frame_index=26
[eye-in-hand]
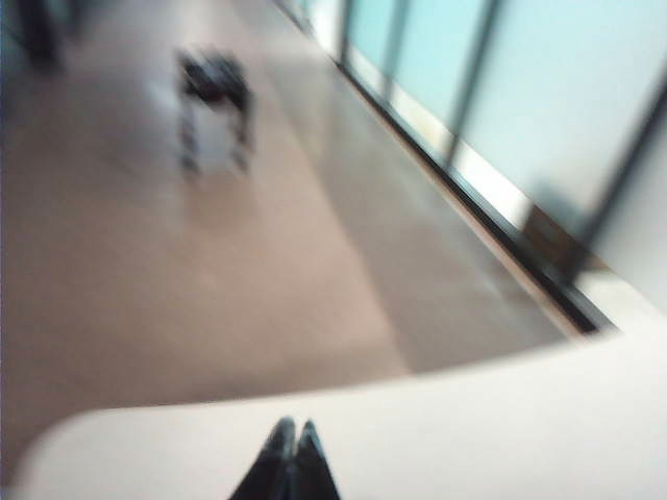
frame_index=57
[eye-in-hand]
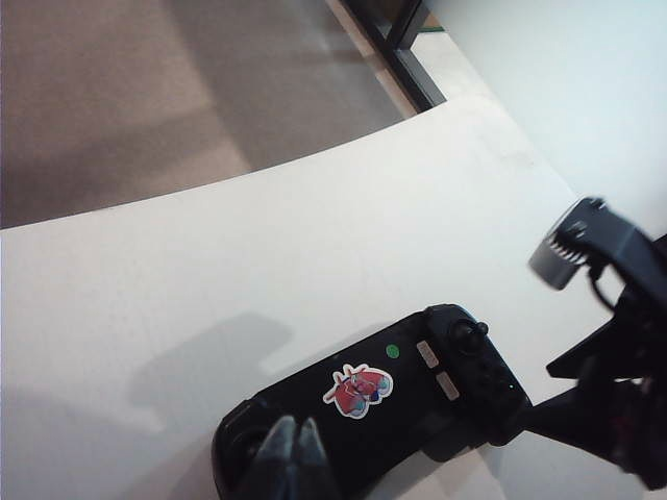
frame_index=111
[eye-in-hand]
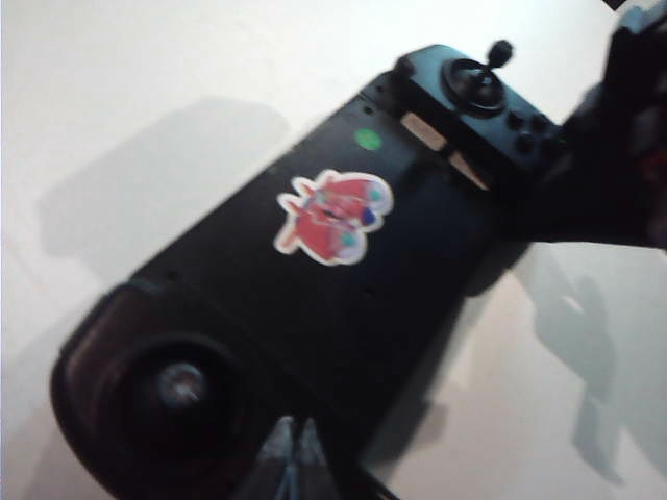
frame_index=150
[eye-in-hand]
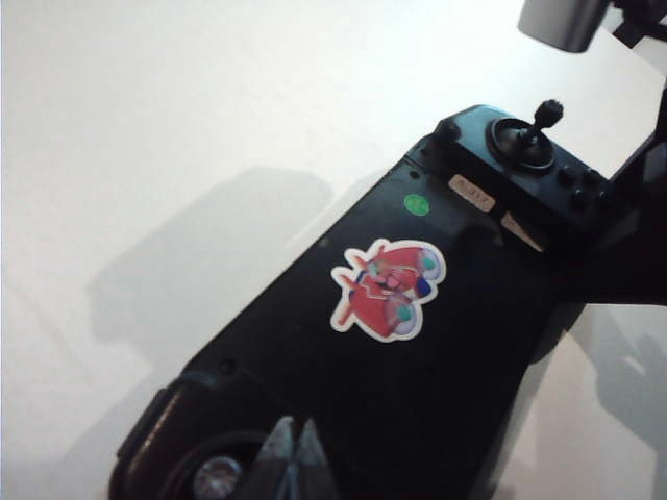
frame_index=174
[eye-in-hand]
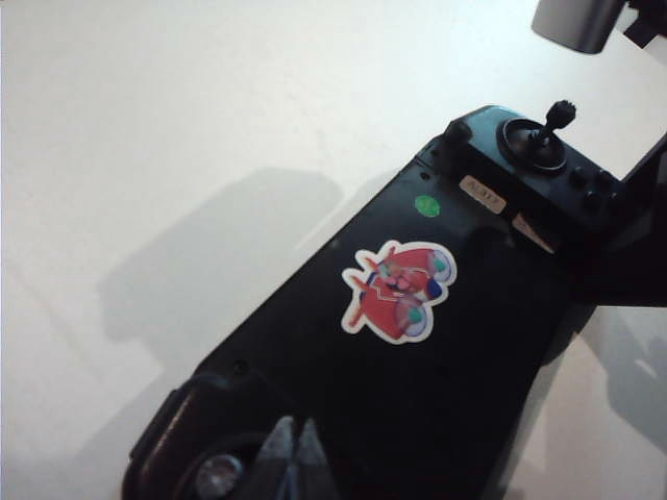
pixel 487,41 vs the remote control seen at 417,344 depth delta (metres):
0.17
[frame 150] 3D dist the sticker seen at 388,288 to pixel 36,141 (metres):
0.13
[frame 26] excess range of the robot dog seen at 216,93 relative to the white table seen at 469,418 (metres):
1.79
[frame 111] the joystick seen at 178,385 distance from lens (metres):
0.11
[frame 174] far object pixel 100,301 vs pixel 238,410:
pixel 100,301
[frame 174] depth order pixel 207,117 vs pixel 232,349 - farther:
pixel 207,117
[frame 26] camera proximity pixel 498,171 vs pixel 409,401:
pixel 409,401
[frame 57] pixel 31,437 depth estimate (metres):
0.27
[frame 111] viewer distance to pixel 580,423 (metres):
0.20
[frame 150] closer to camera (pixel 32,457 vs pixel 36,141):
pixel 32,457
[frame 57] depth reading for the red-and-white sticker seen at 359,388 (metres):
0.31
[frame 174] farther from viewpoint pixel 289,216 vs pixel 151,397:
pixel 289,216
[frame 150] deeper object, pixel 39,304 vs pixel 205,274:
pixel 205,274
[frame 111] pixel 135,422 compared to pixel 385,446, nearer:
pixel 135,422
